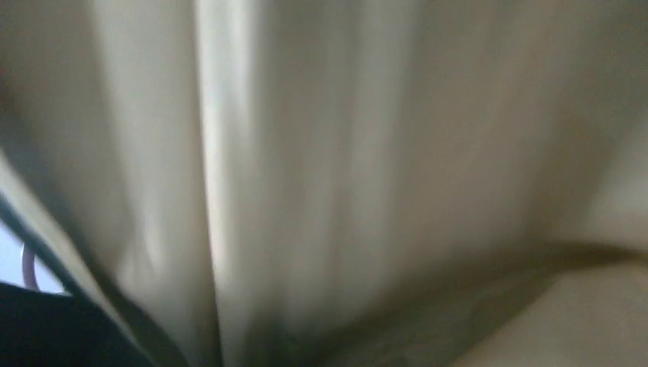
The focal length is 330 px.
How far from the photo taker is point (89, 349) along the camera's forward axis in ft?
0.159

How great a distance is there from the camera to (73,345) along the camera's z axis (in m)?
0.046

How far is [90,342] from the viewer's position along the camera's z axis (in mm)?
49

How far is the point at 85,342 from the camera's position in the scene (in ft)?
0.157
